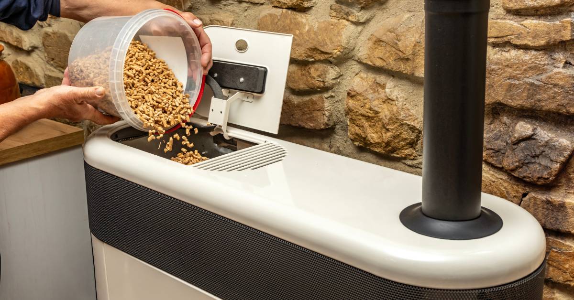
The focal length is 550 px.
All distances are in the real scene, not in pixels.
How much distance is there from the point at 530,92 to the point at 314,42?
17.8 inches

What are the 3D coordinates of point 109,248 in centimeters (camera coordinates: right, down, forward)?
(-35, 20, 110)

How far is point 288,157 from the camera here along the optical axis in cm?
105

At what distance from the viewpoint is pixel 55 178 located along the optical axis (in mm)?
1378

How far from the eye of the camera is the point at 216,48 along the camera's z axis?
1211 mm

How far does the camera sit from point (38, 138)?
1.33 meters

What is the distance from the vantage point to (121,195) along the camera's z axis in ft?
3.39

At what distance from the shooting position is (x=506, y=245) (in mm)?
702

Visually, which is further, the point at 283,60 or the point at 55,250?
the point at 55,250

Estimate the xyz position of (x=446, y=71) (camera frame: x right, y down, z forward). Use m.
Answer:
(0.19, -0.10, 0.68)

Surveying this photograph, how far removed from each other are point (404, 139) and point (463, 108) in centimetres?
38

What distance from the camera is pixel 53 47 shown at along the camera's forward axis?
1.71m

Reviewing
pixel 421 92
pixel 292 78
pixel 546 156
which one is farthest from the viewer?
pixel 292 78

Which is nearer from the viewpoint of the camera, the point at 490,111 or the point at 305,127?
the point at 490,111

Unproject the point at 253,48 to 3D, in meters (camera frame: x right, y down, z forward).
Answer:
(-0.07, -0.21, 1.15)

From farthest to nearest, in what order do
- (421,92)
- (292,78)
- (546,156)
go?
1. (292,78)
2. (421,92)
3. (546,156)

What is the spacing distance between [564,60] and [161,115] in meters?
0.70

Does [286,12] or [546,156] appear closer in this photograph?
[546,156]

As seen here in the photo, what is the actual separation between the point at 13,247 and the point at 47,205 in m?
0.12

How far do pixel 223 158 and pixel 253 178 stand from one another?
11 centimetres

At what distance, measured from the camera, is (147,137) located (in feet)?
4.00

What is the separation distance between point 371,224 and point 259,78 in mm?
467

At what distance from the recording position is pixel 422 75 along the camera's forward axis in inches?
39.9
